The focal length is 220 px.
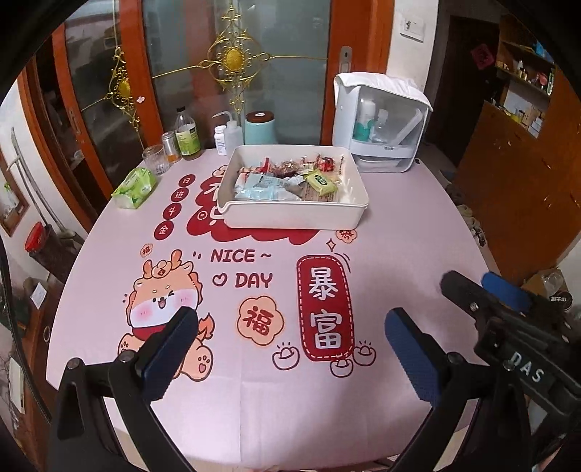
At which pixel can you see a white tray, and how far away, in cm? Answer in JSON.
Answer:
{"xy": [291, 216], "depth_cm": 45.5}

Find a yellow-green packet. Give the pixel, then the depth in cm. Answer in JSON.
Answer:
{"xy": [321, 182], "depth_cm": 48.2}

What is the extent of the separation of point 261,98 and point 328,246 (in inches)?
21.66

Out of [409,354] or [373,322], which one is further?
[373,322]

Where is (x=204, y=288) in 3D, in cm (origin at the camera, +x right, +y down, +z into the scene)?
(-16.1, 8.1, 40.3)

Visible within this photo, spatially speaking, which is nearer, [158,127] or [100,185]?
[158,127]

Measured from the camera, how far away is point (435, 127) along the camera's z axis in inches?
92.30

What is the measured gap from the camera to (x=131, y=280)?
1.325 feet

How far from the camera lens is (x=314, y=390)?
0.29 metres

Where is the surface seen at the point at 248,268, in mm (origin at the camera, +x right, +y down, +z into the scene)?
(-79, 45, 432)

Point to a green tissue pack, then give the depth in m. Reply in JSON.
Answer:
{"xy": [134, 188], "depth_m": 0.542}

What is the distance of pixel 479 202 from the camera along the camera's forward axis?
1469 mm

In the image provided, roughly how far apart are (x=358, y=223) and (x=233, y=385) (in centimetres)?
42.9

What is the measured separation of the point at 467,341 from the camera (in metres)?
0.32

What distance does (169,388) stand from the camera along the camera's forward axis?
27.9cm

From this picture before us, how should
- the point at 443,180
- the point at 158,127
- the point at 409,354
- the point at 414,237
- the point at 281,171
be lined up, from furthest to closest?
the point at 443,180 → the point at 158,127 → the point at 281,171 → the point at 414,237 → the point at 409,354

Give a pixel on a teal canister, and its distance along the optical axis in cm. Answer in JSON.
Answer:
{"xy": [259, 126], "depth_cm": 59.8}

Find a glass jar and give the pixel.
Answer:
(156, 160)

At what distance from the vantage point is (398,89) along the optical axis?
438 mm

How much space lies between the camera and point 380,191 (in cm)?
59.1

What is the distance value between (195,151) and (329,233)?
54.1 cm

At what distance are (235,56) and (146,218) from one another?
0.56 metres
